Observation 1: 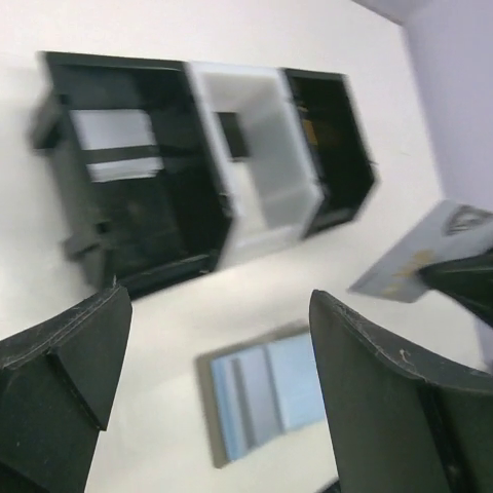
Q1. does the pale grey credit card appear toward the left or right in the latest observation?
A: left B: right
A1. B

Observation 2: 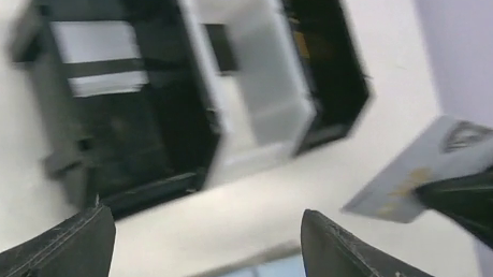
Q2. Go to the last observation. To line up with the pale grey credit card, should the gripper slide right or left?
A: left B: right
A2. B

